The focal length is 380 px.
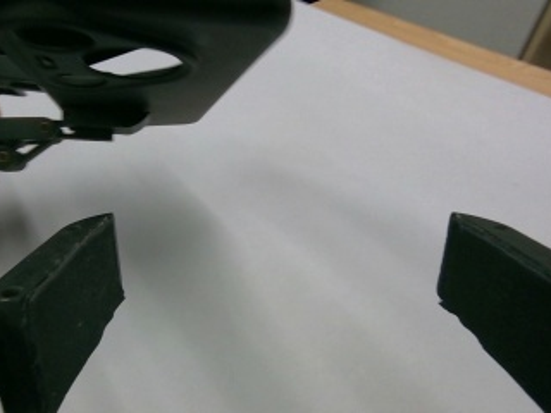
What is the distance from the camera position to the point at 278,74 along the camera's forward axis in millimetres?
406

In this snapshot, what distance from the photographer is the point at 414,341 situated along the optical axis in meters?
0.209

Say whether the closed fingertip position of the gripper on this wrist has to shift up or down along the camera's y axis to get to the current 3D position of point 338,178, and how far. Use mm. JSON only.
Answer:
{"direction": "up", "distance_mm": 29}

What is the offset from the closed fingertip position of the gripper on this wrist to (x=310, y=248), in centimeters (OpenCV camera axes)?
(2.3, 2.1, 13.7)

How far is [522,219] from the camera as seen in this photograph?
10.58 inches

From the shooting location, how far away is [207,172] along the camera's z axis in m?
0.300

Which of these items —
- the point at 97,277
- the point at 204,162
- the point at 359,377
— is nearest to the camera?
the point at 97,277

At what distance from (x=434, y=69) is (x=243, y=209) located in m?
0.278

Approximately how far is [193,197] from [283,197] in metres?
0.068

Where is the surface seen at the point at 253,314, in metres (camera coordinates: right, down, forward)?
(-0.013, 0.063, 0.218)

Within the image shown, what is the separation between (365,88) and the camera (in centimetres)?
38.6

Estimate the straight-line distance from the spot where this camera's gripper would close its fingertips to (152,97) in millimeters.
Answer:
93

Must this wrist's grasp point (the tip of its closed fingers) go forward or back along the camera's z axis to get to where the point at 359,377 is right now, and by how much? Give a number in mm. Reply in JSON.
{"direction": "forward", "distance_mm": 83}

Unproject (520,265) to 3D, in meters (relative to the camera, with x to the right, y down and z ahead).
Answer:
(0.048, 0.012, 0.076)

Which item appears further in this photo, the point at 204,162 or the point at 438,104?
the point at 438,104

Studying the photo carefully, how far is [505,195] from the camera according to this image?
0.285 meters

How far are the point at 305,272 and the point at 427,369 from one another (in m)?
0.083

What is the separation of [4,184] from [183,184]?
0.151 m

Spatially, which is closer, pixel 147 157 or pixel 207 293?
pixel 207 293

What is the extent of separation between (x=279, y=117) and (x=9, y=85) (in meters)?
0.224

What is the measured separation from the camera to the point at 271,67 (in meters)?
0.416

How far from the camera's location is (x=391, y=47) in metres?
0.446

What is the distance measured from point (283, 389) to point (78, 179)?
0.744 ft

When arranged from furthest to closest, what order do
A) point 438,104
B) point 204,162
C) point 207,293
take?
point 438,104, point 204,162, point 207,293

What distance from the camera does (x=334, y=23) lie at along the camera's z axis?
49.3cm

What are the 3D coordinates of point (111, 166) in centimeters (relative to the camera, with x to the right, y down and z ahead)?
(-13.9, -3.4, 30.5)

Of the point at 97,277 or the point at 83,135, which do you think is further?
the point at 83,135
